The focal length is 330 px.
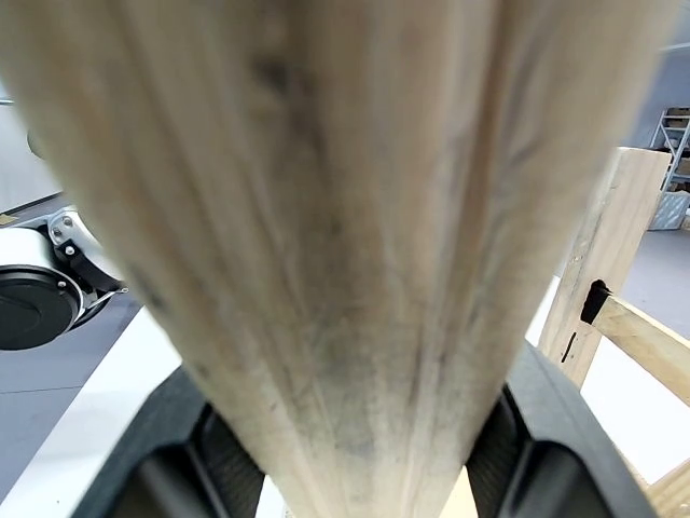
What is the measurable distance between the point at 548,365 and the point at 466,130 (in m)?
0.051

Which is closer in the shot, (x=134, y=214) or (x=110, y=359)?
(x=134, y=214)

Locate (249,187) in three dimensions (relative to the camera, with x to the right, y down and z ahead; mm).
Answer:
(-13, -11, 41)

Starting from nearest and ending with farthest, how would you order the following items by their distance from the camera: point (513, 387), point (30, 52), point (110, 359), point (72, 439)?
1. point (30, 52)
2. point (513, 387)
3. point (72, 439)
4. point (110, 359)

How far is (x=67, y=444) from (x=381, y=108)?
347 millimetres

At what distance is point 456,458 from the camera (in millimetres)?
67

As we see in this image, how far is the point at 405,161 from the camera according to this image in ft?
0.132

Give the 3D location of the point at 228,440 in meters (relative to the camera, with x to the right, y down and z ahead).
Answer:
(-0.024, 0.031, 0.062)

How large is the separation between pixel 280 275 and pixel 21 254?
0.857 ft

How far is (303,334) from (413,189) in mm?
27

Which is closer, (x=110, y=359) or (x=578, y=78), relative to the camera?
(x=578, y=78)

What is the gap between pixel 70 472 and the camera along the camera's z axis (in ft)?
0.765

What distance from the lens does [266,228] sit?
4.3 cm

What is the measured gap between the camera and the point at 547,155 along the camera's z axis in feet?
0.133

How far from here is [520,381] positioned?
62 millimetres

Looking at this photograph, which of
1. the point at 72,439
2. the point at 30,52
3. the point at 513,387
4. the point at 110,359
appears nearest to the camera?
the point at 30,52

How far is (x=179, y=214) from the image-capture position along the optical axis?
0.042 meters

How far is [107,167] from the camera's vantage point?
3.9cm

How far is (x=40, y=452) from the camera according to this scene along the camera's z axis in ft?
0.796

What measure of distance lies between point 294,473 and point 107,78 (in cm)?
7.2

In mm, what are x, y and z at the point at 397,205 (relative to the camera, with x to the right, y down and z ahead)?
(5, -9, 42)

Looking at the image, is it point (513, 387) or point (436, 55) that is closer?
point (436, 55)
